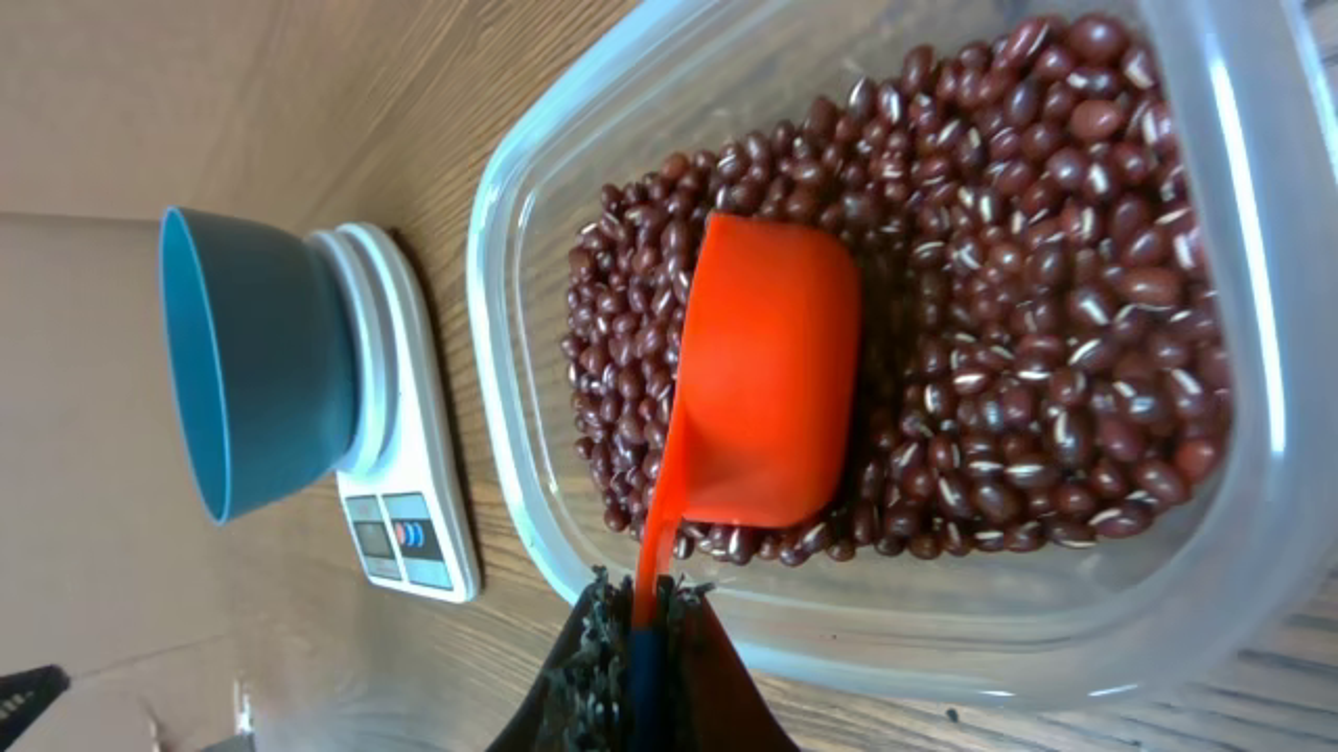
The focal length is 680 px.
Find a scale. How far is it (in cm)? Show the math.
Location: (402, 498)
Endpoints: (348, 223), (421, 594)
Apparent span = sqrt((421 - 348)**2 + (594 - 223)**2) = 378 px
Actual span ~ 21.4 cm
Depth = focal length * actual span / apparent span = 680 * 21.4 / 378 = 38.5 cm
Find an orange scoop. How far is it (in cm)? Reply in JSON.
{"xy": [759, 420], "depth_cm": 10.9}
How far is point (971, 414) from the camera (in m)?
0.118
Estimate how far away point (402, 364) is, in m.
0.349
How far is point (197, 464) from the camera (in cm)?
39.7
